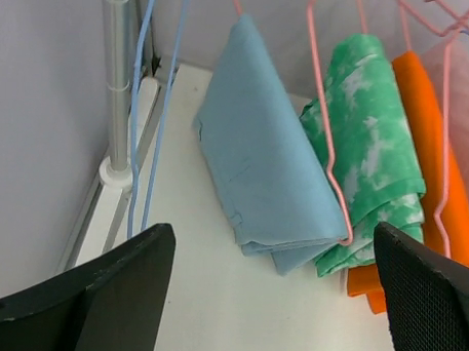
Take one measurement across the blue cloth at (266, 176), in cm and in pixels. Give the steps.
True size ≈ 26.5 cm
Edge pixels: (216, 64), (305, 262)
Size in pixels = √((305 − 216)² + (262 − 64)²) = 217 px
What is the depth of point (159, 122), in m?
0.676
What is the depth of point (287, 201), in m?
0.415
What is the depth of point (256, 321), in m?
0.564
